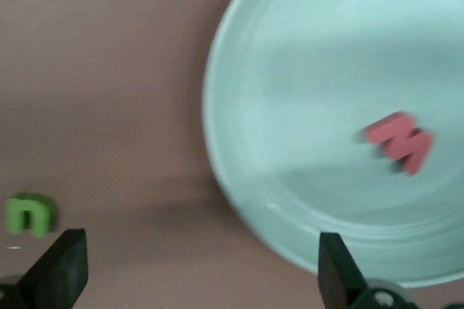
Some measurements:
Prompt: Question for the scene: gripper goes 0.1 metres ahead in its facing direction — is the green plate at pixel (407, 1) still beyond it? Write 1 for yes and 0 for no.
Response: 0

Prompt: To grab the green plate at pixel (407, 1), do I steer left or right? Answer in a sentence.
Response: The side of the gripper that the green plate at pixel (407, 1) is on is the right.

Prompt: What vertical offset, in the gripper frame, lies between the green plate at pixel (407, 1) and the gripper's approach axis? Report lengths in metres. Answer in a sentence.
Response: In the gripper's frame, the green plate at pixel (407, 1) sits relative to its pointing line, up or down, at 0.103 metres up.

